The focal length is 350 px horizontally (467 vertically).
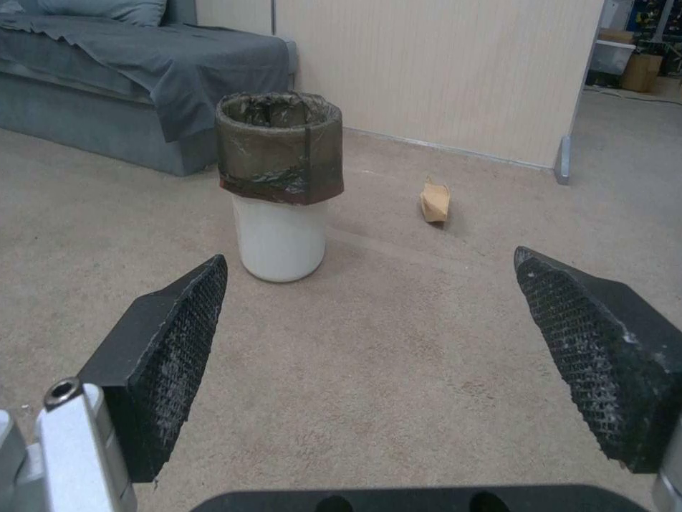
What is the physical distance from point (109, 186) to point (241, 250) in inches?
22.59

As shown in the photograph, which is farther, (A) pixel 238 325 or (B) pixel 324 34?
(B) pixel 324 34

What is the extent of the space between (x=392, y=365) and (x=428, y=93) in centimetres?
113.2

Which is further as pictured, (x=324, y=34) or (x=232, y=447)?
(x=324, y=34)

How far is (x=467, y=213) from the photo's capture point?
1040 millimetres

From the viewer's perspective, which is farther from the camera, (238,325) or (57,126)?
(57,126)

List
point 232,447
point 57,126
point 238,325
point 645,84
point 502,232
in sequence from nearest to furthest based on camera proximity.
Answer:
point 232,447
point 238,325
point 502,232
point 57,126
point 645,84

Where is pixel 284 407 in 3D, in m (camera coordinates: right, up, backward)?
(-0.081, -0.165, -0.506)

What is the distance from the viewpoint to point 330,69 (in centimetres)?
158.4

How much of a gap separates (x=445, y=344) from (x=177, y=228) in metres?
0.67

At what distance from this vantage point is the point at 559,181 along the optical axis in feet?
4.28

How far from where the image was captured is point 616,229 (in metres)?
1.03

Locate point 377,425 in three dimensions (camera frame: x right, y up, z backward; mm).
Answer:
(53, -181, -497)

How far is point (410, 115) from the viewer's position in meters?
1.53

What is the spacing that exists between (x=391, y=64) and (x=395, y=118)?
0.17 m

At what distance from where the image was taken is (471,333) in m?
0.64

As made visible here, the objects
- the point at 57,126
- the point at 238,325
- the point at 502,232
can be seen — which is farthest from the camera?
the point at 57,126

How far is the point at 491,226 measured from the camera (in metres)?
0.98

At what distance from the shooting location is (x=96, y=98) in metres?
1.13

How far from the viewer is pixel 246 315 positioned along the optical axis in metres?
0.64

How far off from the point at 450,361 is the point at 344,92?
1.23 meters

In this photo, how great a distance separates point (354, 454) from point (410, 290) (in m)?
0.34

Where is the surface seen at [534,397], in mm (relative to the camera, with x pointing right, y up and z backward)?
(302, -165, -541)
